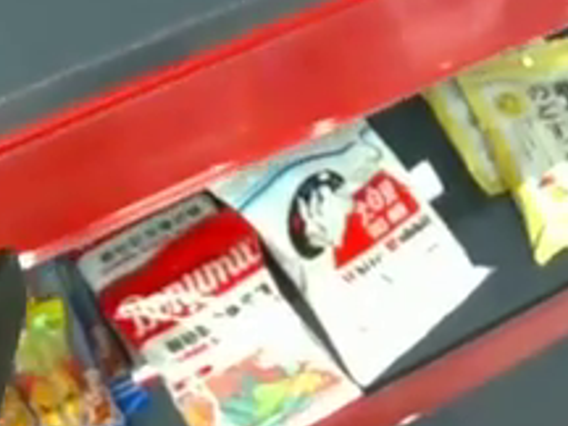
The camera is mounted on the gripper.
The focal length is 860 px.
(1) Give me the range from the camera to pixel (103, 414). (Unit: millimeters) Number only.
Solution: 593
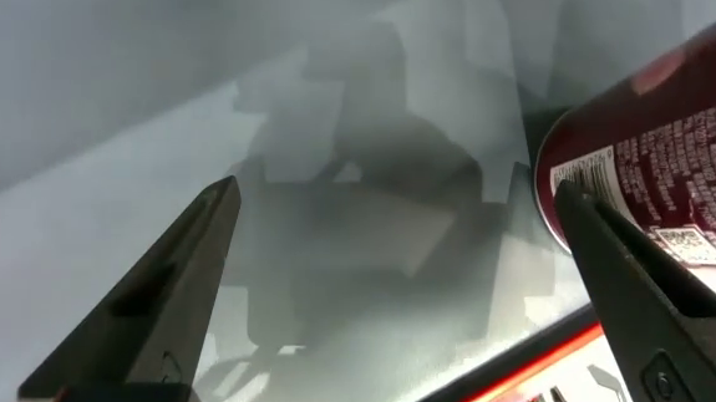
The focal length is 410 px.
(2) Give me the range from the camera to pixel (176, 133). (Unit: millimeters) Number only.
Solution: 147
